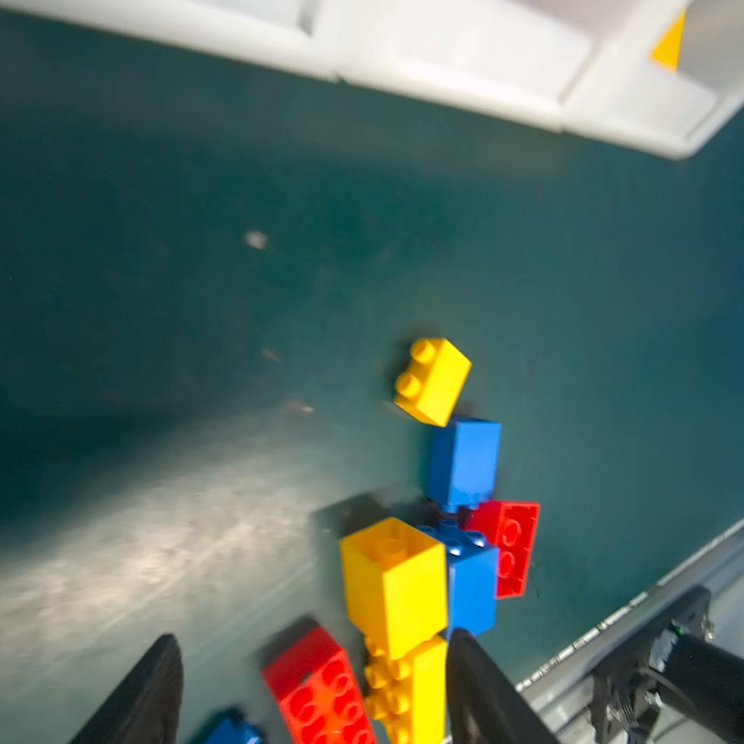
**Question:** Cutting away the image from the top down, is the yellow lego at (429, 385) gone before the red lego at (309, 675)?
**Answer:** Yes.

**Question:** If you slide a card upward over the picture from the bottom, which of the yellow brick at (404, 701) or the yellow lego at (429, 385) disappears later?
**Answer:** The yellow lego.

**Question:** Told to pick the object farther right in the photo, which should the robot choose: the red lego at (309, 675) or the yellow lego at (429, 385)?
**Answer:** The yellow lego.

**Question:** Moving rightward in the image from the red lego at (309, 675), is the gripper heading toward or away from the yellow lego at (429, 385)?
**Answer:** Toward.

